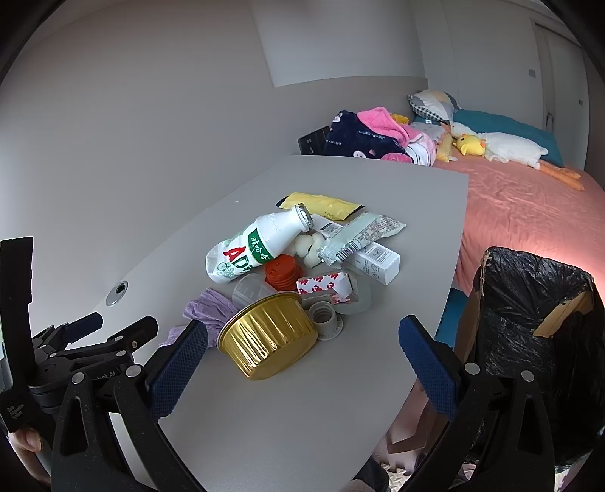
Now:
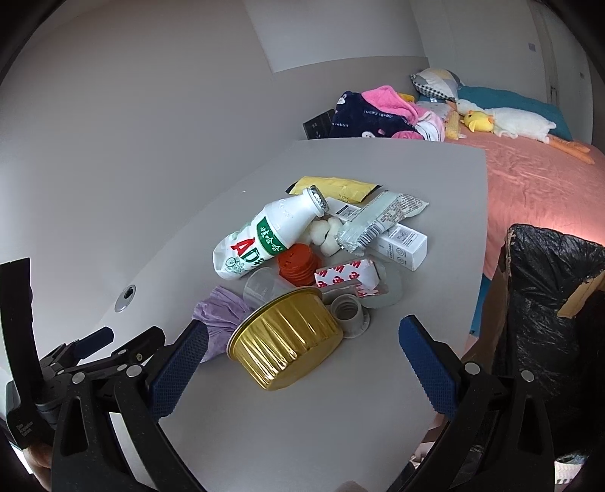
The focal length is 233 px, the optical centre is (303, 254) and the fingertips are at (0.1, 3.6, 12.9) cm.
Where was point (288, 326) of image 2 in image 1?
[272, 323]
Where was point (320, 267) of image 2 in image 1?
[302, 276]
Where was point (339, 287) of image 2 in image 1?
[317, 295]
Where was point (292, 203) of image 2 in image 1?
[281, 218]
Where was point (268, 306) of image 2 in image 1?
[255, 305]
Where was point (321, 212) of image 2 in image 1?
[307, 228]
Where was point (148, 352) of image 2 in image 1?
[143, 340]
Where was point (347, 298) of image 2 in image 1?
[323, 304]
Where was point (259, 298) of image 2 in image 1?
[246, 300]
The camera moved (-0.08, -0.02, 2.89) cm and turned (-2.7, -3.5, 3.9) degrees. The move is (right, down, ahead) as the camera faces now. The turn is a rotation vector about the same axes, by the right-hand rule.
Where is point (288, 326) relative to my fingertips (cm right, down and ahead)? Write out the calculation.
Same point in image 1: (272, 323)
Lens distortion: too large to triangulate
Estimated depth ~ 12.6 cm
Right of the camera = (x - centre x) * depth / focal length = (288 - 303) * 12.6 / 233 = -0.8 cm
Down from the camera = (y - centre y) * depth / focal length = (326 - 254) * 12.6 / 233 = 3.9 cm
Offset = (right, down, depth) - fingertips = (-0.8, 3.9, 12.6) - (0.1, 3.6, 12.9) = (-0.9, 0.3, -0.3) cm
If I closed now, would that point be between the fingertips? yes
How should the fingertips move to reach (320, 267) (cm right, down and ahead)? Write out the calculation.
Same point in image 1: (302, 276)
Lens distortion: small
Corrected for the turn = (302, 276) rotated by (2.7, 3.5, -3.9) degrees = (317, 265)
Shift in x = 317 - 320 = -3 px, too small to triangulate
Estimated depth ~ 23.3 cm
Right of the camera = (x - centre x) * depth / focal length = (320 - 303) * 23.3 / 233 = 1.7 cm
Down from the camera = (y - centre y) * depth / focal length = (267 - 254) * 23.3 / 233 = 1.3 cm
Offset = (right, down, depth) - fingertips = (1.7, 1.3, 23.3) - (0.1, 3.6, 12.9) = (1.6, -2.3, 10.4) cm
If I closed now, would that point be between the fingertips? no
